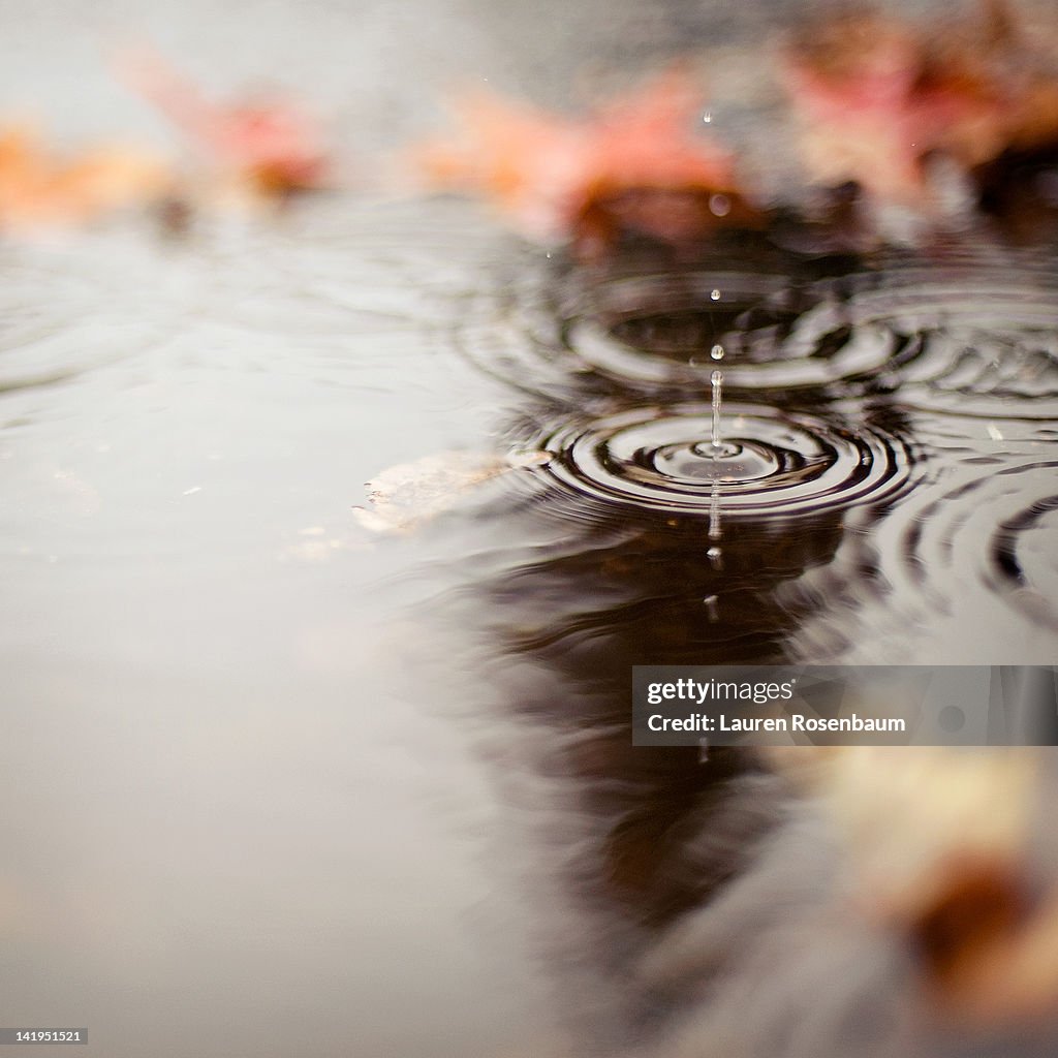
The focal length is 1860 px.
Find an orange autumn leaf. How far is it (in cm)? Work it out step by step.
Pixel: (580, 156)
Edge pixels: (422, 165), (725, 152)
Size in pixels = √((725 − 422)² + (165 − 152)²) = 303 px
Real size ≈ 10.0 cm
Distance from the camera = focal length × real size ÷ size in pixels = 1860 × 10.0 ÷ 303 = 61.4 cm
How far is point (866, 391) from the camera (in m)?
0.420
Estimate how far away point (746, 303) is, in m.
0.476
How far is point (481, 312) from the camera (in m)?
0.478
